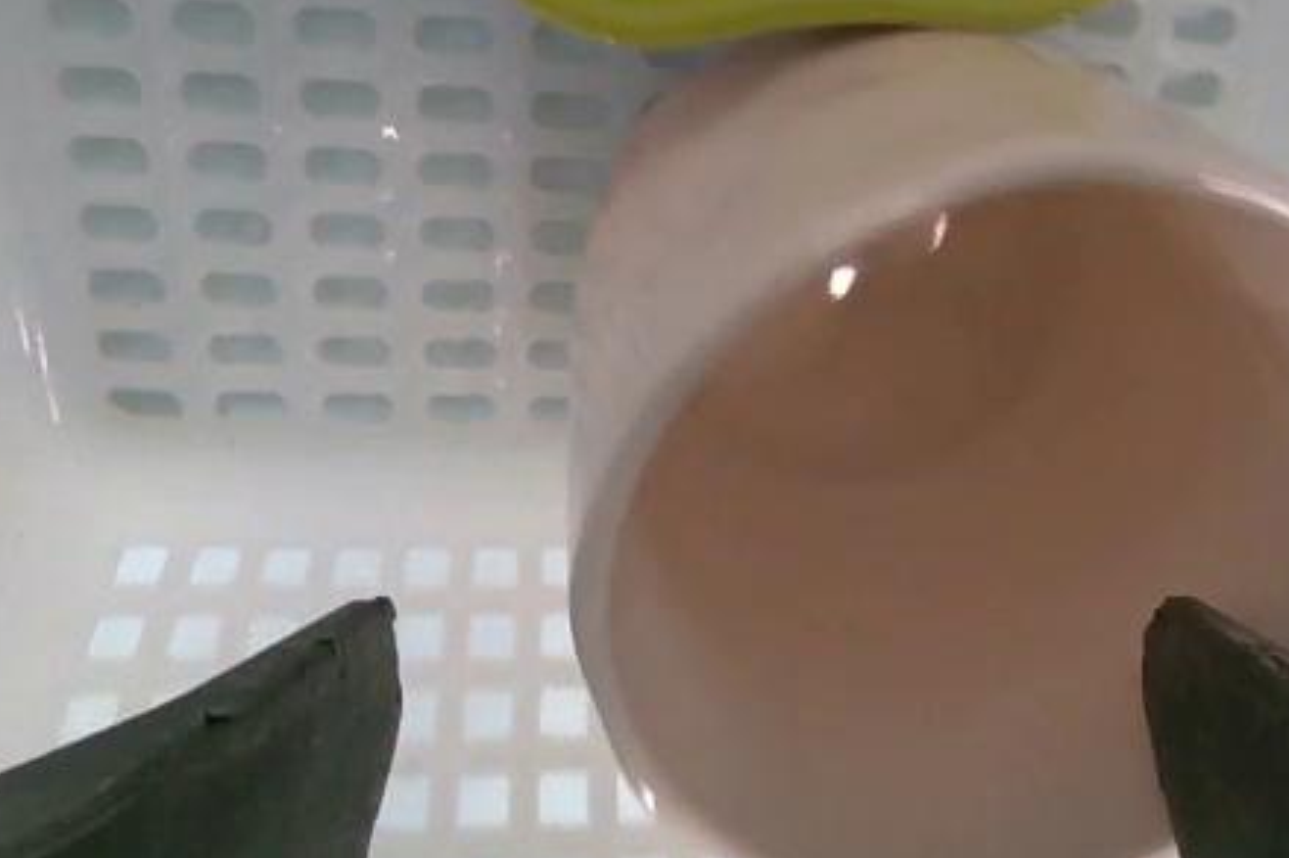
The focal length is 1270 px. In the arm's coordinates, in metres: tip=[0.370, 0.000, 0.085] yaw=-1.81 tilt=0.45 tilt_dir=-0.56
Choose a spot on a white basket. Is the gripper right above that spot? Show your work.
White basket: pixel (71, 171)
Spot straight below the gripper: (725, 462)
Gap right in the image ≈ -0.089 m
Gap up in the image ≈ 0.044 m
Image right, in the arm's axes = (cos(yaw), sin(yaw)) = (cos(-1.81), sin(-1.81)) = (-0.237, -0.972)
Image up, in the arm's axes = (-sin(yaw), cos(yaw)) = (0.972, -0.237)
Move = gap right × image right + gap up × image up = -0.089 × (-0.237, -0.972) + 0.044 × (0.972, -0.237) = (0.064, 0.076) m
Target = tip + move = (0.370, 0.000) + (0.064, 0.076) = (0.434, 0.076) m
Length of the move = √(0.064² + 0.076²) = 0.099 m
Lined up (within 0.02 m)? 0.099 ≥ 0.02, so no
